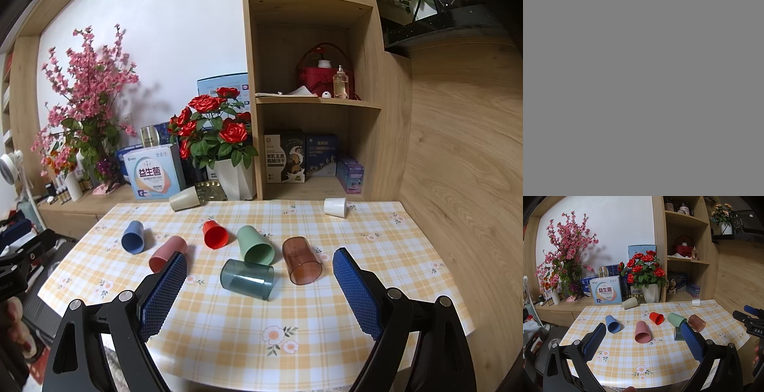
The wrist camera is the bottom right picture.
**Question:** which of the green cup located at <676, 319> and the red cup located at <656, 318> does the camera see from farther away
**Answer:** The red cup is the more distant one.

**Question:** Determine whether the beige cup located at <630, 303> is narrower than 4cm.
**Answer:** nope

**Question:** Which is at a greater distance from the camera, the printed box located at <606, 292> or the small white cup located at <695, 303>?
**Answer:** the printed box

